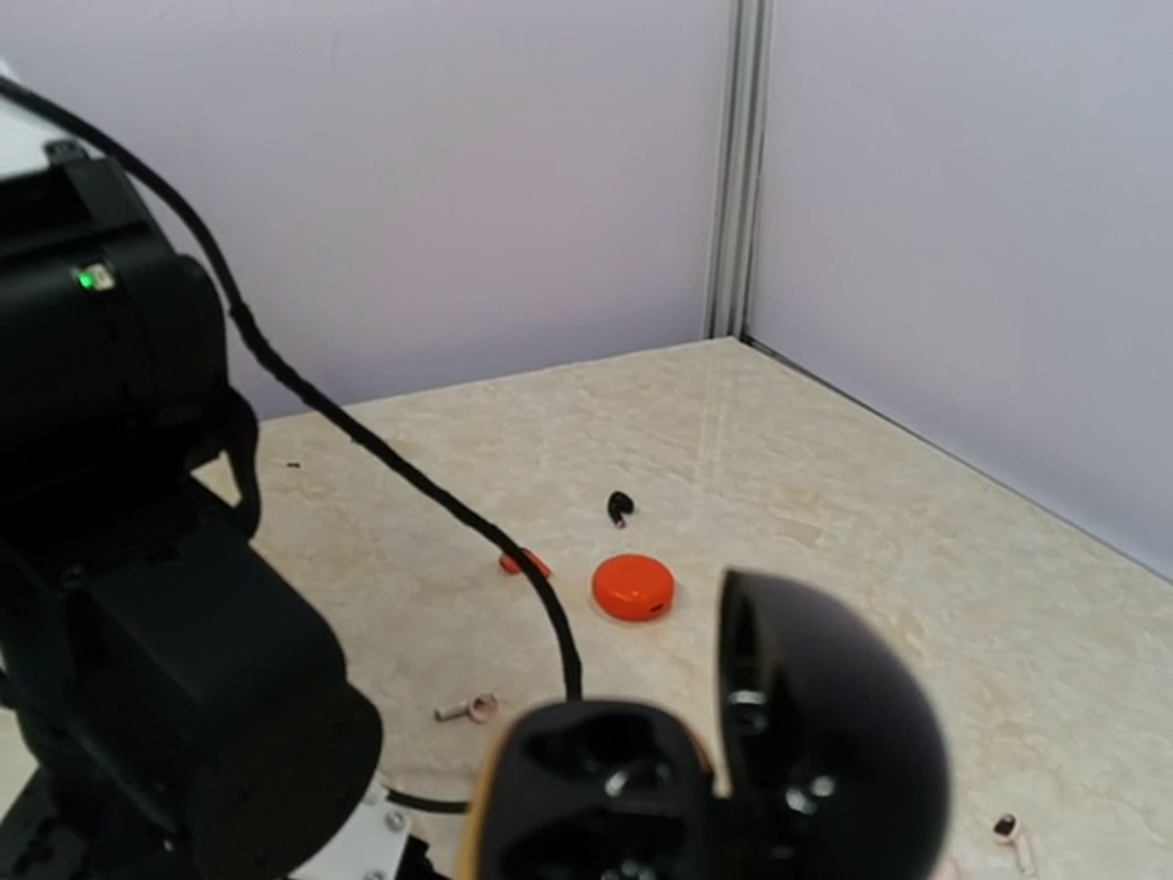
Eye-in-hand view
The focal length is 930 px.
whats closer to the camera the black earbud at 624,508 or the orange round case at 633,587 The orange round case
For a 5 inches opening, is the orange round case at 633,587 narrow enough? Yep
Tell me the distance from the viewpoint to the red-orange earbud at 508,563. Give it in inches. About 22.9 inches
